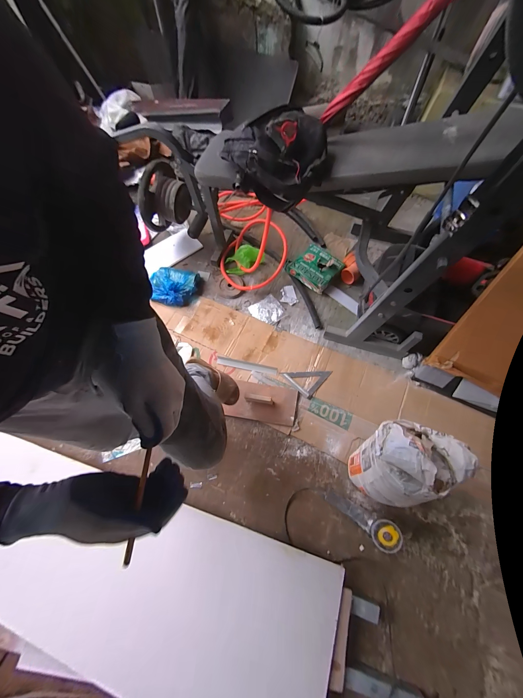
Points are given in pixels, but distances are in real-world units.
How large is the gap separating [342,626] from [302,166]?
1.619 meters

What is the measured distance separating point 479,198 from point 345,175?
1.506 feet

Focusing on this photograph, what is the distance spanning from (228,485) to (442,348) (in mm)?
1129

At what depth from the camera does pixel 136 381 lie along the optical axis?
34.3 cm

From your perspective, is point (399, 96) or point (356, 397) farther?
point (399, 96)

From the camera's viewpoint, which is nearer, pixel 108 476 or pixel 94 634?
pixel 108 476

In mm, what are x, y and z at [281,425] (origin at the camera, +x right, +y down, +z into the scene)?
(99, 371, 1185)

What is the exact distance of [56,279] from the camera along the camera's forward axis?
0.309 metres

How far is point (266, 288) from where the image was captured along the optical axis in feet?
4.835

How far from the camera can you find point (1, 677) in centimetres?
86.8

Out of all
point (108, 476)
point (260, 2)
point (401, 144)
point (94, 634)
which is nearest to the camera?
point (108, 476)

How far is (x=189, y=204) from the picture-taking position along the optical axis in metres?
1.350

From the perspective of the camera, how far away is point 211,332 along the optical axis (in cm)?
137.5

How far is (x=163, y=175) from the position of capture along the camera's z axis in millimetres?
1343

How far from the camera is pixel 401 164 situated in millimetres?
822

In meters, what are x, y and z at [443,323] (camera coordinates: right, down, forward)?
(0.767, -0.106, 1.029)

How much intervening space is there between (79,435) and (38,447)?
765 mm

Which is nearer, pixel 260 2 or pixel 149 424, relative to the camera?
pixel 149 424

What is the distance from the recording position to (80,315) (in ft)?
1.099

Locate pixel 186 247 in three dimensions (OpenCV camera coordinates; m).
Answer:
(-0.498, -0.668, 1.616)

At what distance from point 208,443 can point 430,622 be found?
1190 mm

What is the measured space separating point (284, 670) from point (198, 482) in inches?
31.11

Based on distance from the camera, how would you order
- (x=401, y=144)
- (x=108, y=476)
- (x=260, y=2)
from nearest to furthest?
(x=108, y=476) → (x=401, y=144) → (x=260, y=2)
